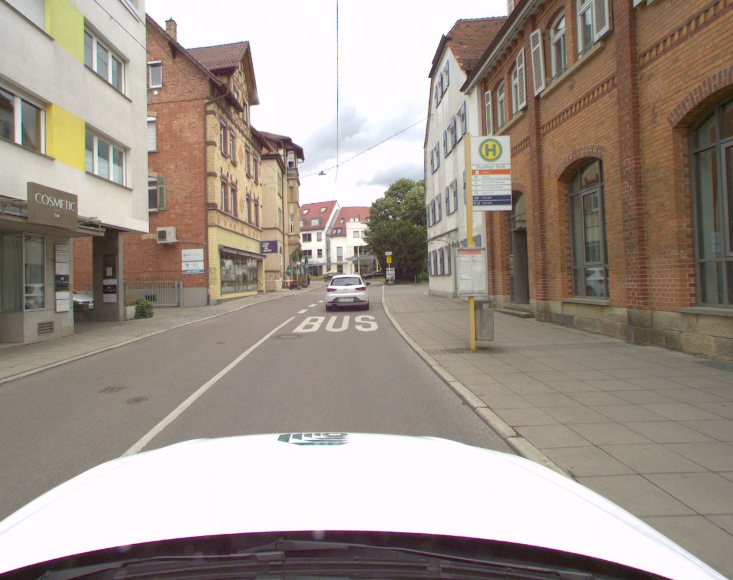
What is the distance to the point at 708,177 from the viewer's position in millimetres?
7557

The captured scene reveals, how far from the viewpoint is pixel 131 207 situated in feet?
43.5

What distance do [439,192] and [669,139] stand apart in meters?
14.9

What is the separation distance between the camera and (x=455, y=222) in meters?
19.1

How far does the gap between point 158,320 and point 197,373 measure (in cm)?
931

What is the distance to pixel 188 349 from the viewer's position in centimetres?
866

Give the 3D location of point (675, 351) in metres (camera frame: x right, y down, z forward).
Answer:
(4.82, 0.94, 7.64)

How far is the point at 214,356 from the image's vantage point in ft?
25.7

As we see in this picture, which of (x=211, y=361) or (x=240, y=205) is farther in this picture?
(x=240, y=205)

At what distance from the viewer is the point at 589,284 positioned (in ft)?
34.9

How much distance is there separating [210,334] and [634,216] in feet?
31.2

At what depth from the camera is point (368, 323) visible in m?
12.7

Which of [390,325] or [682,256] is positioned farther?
[390,325]

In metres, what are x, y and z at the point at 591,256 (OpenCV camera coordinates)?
(5.11, -0.79, 10.80)

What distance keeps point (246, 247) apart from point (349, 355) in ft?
67.8

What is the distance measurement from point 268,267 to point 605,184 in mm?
31155

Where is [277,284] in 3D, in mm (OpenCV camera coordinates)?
(-8166, -524, 37267)

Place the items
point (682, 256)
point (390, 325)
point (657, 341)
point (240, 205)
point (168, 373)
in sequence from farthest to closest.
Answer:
point (240, 205) → point (390, 325) → point (657, 341) → point (682, 256) → point (168, 373)

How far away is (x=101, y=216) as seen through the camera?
37.9 feet

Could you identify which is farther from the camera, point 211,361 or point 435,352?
point 435,352

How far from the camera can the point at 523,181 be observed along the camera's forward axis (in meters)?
12.8

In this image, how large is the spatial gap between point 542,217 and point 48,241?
41.0ft

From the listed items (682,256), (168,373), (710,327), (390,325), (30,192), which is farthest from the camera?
(390,325)
